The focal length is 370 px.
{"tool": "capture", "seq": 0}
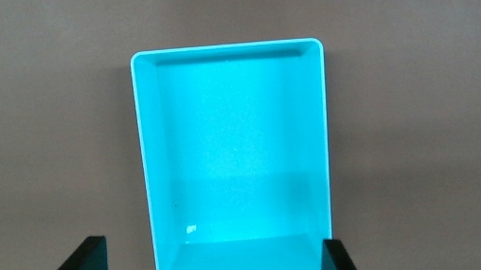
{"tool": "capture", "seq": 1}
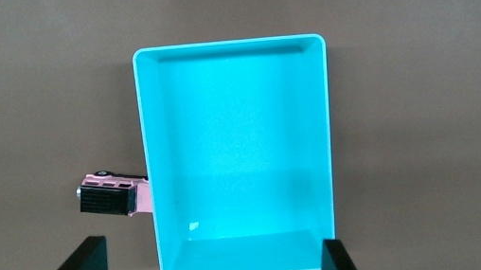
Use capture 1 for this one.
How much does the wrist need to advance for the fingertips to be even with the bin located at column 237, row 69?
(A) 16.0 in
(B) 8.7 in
A

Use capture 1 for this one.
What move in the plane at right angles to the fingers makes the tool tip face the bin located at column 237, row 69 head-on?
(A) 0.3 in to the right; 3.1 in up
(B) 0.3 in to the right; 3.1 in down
A

